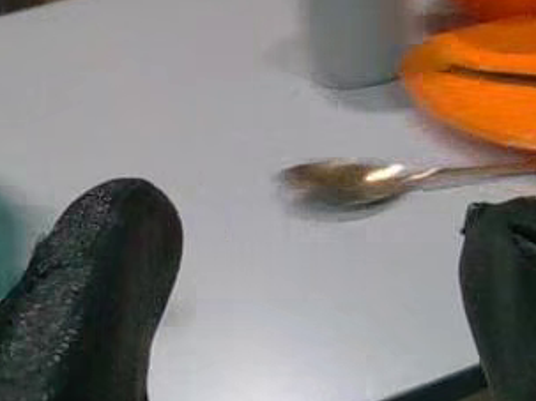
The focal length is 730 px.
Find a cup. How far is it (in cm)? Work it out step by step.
Pixel: (356, 25)
Opposite edges: (306, 23), (406, 13)
Apparent span = √((406 - 306)² + (23 - 13)²) = 100 px
Actual span ≈ 6.8 cm
Depth = focal length × actual span / apparent span = 730 × 6.8 / 100 = 49.6 cm
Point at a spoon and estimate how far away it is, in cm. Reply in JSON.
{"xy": [336, 182], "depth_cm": 38.8}
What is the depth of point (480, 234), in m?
0.09
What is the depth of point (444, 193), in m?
0.38
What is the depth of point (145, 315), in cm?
8.1
